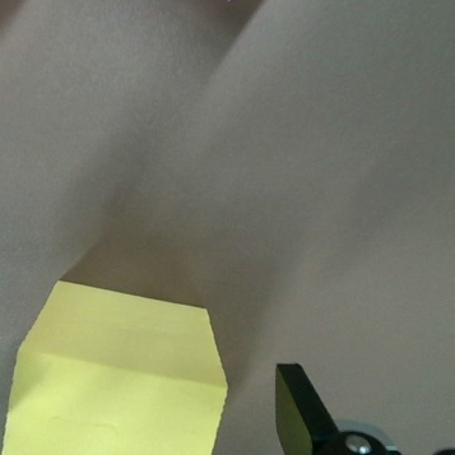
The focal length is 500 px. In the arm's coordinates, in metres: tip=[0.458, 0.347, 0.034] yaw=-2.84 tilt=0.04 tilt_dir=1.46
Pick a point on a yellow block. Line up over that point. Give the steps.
Yellow block: at (117, 398)
Where the gripper would land: (131, 374)
Error right in the picture ≈ -0.002 m
Error up in the picture ≈ 0.008 m (measured in the arm's xy plane; from this camera angle, the point appears below the landing spot)
Picture right, in the arm's axes = (cos(yaw), sin(yaw)) = (cos(-2.84), sin(-2.84)) = (-0.955, -0.297)
Picture up, in the arm's axes = (-sin(yaw), cos(yaw)) = (0.297, -0.955)
Move = error right × picture right + error up × picture up = -0.002 × (-0.955, -0.297) + 0.008 × (0.297, -0.955) = (0.004, -0.007) m
New position = tip + move = (0.458, 0.347) + (0.004, -0.007) = (0.462, 0.340) m
Length of the move = √(0.004² + (-0.007)²) = 0.008 m
Already lined up (within 0.02 m)? 0.008 < 0.02, so yes
